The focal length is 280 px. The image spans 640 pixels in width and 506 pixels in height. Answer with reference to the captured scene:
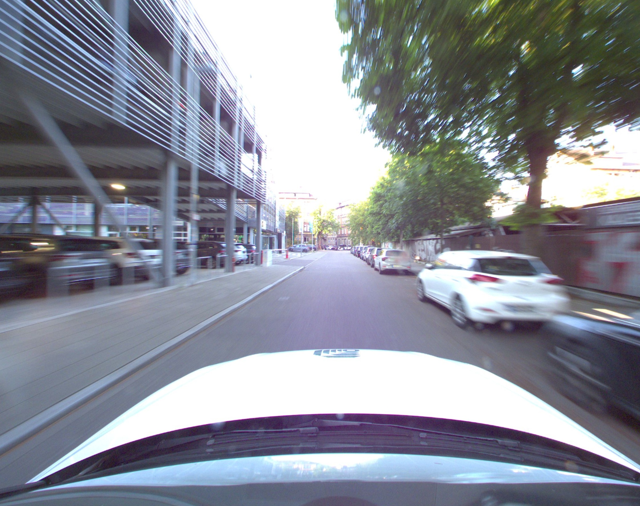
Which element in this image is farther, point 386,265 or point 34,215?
point 34,215

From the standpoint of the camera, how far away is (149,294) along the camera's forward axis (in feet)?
25.2

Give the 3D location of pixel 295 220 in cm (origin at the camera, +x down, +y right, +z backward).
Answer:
(-850, -617, -7355)

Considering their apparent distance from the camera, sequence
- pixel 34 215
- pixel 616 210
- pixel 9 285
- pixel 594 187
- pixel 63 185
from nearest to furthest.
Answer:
pixel 9 285 → pixel 616 210 → pixel 63 185 → pixel 34 215 → pixel 594 187

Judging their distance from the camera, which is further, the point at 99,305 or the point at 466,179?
the point at 466,179

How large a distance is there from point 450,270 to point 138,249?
9785 mm

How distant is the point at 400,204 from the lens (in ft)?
52.0

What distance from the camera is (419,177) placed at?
477 inches

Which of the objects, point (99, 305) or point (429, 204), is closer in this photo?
point (99, 305)

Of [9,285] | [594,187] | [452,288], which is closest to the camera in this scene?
[452,288]

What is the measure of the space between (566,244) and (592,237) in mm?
882

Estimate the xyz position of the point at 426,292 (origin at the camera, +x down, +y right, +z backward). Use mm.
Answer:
(1032, 2859, -7382)

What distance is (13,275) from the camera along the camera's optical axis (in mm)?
6084

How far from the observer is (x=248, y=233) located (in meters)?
31.8

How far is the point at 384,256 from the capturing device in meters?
15.3

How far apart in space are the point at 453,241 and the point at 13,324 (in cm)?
1761

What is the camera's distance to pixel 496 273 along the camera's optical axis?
4839 mm

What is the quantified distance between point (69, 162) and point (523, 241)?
39.4ft

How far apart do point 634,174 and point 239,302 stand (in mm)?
73478

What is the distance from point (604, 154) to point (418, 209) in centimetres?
764

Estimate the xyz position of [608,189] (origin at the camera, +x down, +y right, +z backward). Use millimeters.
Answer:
(-9409, 43801, -40195)

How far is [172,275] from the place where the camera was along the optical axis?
960cm

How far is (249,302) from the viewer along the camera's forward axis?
7618 mm
